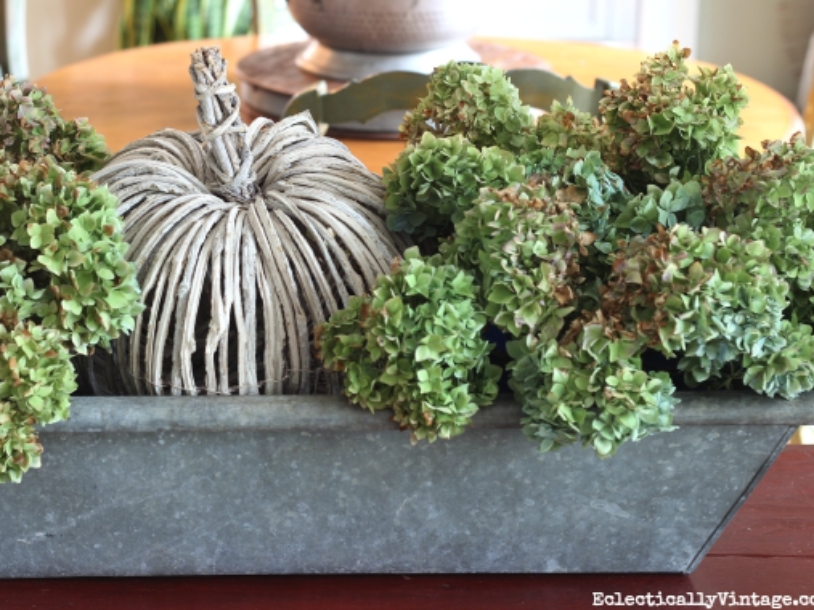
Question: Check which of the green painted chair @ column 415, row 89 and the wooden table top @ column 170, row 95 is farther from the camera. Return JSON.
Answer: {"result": "wooden table top"}

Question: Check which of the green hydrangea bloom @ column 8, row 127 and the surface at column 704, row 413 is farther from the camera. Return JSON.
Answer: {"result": "green hydrangea bloom @ column 8, row 127"}

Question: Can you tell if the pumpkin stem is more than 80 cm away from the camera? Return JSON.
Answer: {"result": true}

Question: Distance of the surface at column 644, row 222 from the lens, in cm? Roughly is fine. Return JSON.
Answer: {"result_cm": 127}

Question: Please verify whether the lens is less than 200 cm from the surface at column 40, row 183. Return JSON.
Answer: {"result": true}

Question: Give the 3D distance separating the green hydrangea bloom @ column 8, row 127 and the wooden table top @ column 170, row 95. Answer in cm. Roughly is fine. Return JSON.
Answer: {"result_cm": 119}

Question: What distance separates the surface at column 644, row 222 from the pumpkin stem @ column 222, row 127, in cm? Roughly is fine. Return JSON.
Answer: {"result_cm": 33}

